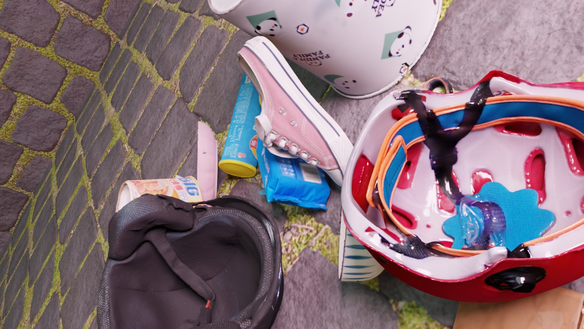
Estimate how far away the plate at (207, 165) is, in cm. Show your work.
Edge pixels: (207, 124), (205, 200)
True span across the line of sight ≈ 14.9 cm
Span in pixels = √((207 − 205)² + (200 − 124)²) = 76 px
Focal length ≈ 420 px
Distance from the camera = focal length × true span / span in pixels = 420 × 14.9 / 76 = 82.3 cm
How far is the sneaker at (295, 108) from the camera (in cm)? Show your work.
Edge pixels: (237, 55), (341, 186)
True span across the line of sight ≈ 22.1 cm
Span in pixels = √((341 − 237)² + (186 − 55)²) = 167 px
Distance from the camera = focal length × true span / span in pixels = 420 × 22.1 / 167 = 55.6 cm
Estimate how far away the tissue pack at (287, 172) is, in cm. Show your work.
Edge pixels: (256, 155), (330, 191)
True span across the line of sight ≈ 12.4 cm
Span in pixels = √((330 − 256)² + (191 − 155)²) = 82 px
Distance from the camera = focal length × true span / span in pixels = 420 × 12.4 / 82 = 63.5 cm
